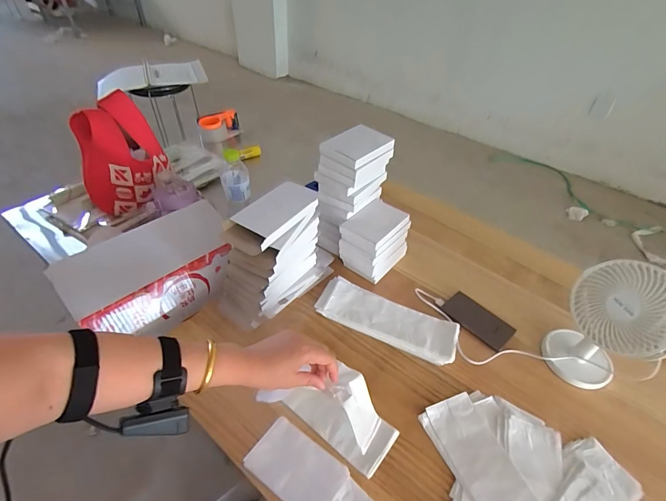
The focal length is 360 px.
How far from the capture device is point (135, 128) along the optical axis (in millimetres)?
951

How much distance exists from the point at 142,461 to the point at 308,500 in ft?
2.543

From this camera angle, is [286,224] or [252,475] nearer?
[252,475]

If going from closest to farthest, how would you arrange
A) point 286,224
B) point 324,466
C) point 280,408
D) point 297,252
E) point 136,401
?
point 136,401
point 324,466
point 280,408
point 286,224
point 297,252

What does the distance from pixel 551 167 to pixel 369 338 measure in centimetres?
204.3

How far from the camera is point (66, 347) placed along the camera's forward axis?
33.5cm

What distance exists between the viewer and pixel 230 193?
2.755ft

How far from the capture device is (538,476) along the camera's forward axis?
1.639ft

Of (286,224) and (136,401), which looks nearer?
(136,401)

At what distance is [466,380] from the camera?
1.992ft

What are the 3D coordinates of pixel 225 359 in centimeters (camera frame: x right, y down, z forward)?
(-13.6, 13.8, 45.2)

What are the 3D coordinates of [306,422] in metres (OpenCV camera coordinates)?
(-0.041, 0.267, 0.551)

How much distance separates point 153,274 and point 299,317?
0.329m

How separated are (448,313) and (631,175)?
73.43 inches

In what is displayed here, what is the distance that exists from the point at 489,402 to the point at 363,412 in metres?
0.218

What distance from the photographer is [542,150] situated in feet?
7.185

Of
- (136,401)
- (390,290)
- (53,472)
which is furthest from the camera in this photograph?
(53,472)

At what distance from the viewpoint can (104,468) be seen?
967 mm

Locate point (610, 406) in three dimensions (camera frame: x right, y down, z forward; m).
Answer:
(0.460, 0.258, 0.589)

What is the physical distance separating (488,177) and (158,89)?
1.781 meters

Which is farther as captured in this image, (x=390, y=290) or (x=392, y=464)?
(x=390, y=290)

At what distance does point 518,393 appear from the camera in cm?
59.5

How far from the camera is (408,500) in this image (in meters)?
0.483
